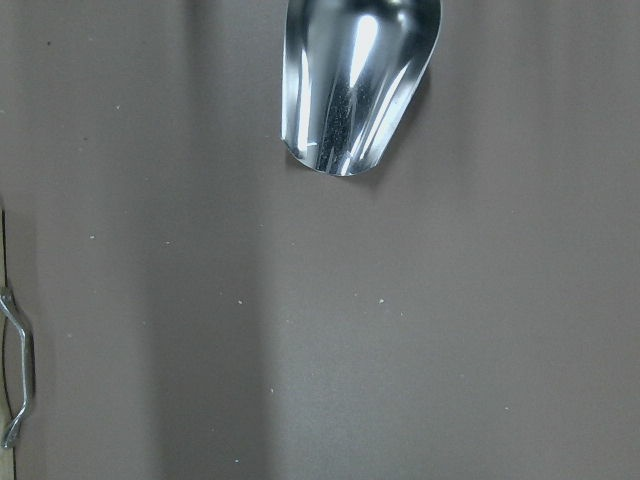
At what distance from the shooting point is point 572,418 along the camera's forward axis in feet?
1.081

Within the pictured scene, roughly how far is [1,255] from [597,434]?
446mm

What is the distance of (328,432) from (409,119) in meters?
0.230

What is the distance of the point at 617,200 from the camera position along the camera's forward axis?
32.1cm

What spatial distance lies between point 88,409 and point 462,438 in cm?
27.2

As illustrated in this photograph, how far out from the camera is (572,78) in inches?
12.51

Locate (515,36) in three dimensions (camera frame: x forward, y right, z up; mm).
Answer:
(317, 133, 139)

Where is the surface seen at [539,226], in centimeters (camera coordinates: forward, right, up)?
(32.3, 15.3, 0.8)

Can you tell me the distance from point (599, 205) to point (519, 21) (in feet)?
0.455

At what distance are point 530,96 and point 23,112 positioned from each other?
357 millimetres

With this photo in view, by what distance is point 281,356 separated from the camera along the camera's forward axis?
13.08 inches

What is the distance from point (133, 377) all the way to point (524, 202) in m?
0.306

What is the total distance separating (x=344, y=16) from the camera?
0.952ft

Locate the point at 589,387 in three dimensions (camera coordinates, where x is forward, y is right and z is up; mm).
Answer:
(328, 191, -106)

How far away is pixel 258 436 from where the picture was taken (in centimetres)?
33.5

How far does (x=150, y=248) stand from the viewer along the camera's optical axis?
331 millimetres

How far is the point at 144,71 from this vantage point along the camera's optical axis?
0.325 m

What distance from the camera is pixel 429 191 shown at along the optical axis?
324 mm
